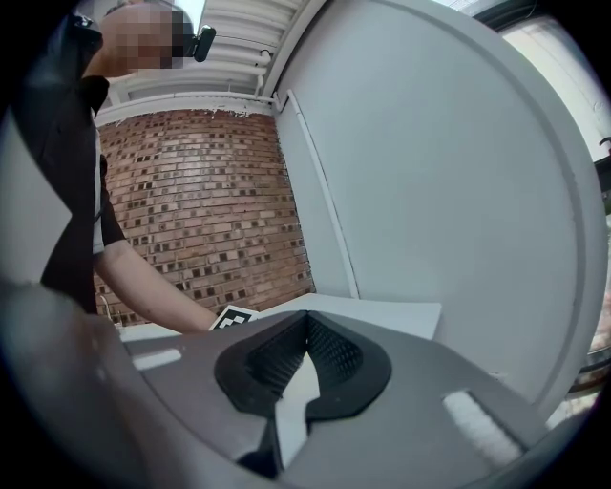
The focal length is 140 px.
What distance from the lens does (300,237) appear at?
3.514 feet

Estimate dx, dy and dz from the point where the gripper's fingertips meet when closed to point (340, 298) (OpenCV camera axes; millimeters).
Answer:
(184, 266, 651)

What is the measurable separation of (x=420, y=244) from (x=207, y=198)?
1.135 metres

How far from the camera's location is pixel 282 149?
3.754ft

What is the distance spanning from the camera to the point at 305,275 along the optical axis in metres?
1.030

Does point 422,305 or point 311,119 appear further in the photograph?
point 311,119

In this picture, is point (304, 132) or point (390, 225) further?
point (304, 132)

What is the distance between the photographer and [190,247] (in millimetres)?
703

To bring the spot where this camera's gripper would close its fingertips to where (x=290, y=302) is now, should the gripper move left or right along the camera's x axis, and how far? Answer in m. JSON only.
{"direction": "left", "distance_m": 0.108}

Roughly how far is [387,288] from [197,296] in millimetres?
980

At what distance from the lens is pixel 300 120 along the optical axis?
82.3 centimetres

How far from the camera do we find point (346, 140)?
1.989 feet

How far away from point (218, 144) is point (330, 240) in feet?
3.619

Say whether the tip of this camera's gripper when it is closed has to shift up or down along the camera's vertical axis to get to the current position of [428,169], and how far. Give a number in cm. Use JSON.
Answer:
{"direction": "up", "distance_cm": 28.2}

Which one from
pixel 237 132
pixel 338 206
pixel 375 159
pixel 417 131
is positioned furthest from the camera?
pixel 237 132

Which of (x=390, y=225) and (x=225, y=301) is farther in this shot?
(x=225, y=301)

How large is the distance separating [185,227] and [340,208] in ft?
2.946

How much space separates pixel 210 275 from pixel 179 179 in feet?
2.184

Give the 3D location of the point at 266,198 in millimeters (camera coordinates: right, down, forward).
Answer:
(-302, -310, 1003)

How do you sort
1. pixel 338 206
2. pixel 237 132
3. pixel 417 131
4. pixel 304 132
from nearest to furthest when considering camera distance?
pixel 417 131
pixel 338 206
pixel 304 132
pixel 237 132

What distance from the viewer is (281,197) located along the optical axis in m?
1.062

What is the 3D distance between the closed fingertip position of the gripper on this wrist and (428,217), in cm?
50.7

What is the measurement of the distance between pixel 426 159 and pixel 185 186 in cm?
123.5

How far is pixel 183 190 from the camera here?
28.55 inches

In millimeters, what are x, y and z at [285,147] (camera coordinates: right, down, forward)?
(-189, -785, 1084)

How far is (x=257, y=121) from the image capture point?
1.090 meters

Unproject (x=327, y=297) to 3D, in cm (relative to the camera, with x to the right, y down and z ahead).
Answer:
(11.6, 33.6, 82.0)
